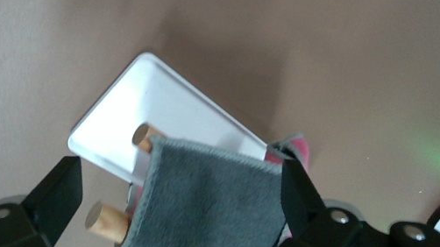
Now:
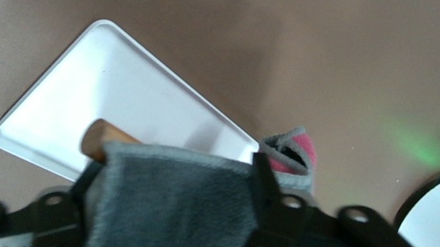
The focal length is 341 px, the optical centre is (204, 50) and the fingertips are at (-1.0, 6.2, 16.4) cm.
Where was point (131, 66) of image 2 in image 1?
[167, 88]
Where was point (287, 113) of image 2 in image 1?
[300, 125]
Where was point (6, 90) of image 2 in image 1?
[75, 107]
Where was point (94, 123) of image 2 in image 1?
[140, 126]
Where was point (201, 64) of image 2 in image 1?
[222, 85]
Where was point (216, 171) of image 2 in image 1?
[235, 163]
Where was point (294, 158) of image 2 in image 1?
[290, 155]
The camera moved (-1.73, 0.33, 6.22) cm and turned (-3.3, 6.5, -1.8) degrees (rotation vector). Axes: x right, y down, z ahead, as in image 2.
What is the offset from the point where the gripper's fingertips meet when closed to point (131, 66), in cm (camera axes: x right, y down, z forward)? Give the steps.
Same point in image 1: (167, 88)
Lens distortion: small
Without the rotation = (167, 88) rotated by (3.3, -6.5, 1.8) degrees = (127, 67)
Shift in x = 127 − 131 = -4 px, too small to triangulate
Depth by eye ≈ 23.1 cm
Right of the camera = (x − centre x) × depth / focal length = (131 − 204) × 23.1 / 341 = -4.9 cm
Down from the camera = (y − centre y) × depth / focal length = (66 − 50) × 23.1 / 341 = 1.1 cm
Offset = (right, down, depth) − fingertips = (-4.9, 1.1, 23.1) − (-1.0, 6.2, 16.4) = (-3.9, -5.1, 6.7) cm
Between the fingers? no
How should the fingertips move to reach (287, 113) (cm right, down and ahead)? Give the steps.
Same point in image 1: (300, 125)
Lens distortion: small
Without the rotation = (300, 125) rotated by (3.3, -6.5, 1.8) degrees = (257, 105)
Shift in x = 257 − 287 = -30 px
Pixels from centre = 257 − 204 = 53 px
Depth = (focal length × move right − pixels from centre × move ahead) / shift = (341 × (-1.73) − 53 × 6.22) / (-30) = (-589.93 − 329.66) / (-30) = -919.59 / (-30) = 30.7 cm
Right of the camera = (x − centre x) × depth / focal length = (287 − 204) × 30.7 / 341 = 7.5 cm
Down from the camera = (y − centre y) × depth / focal length = (113 − 50) × 30.7 / 341 = 5.7 cm
Offset = (right, down, depth) − fingertips = (7.5, 5.7, 30.7) − (-1.0, 6.2, 16.4) = (8.5, -0.5, 14.3) cm
Between the fingers? no
